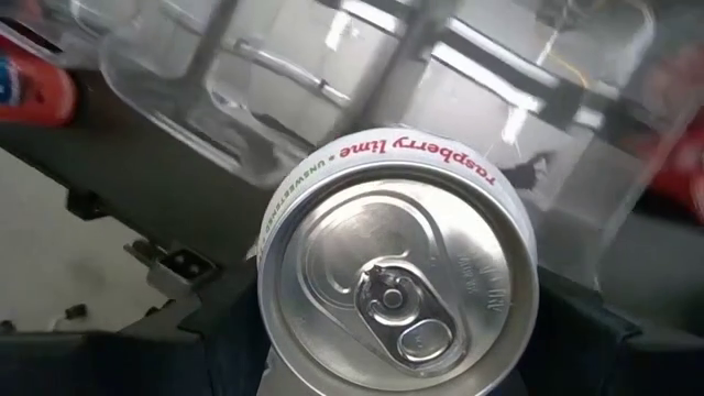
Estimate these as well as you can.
### From this vantage point, how far off is the raspberry lime can at (398, 278)? Give it in m.
0.074

